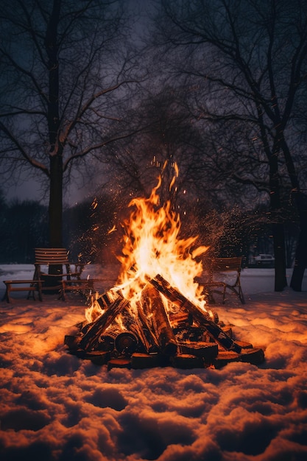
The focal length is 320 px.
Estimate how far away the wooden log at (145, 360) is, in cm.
335.4
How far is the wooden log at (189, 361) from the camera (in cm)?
330.1
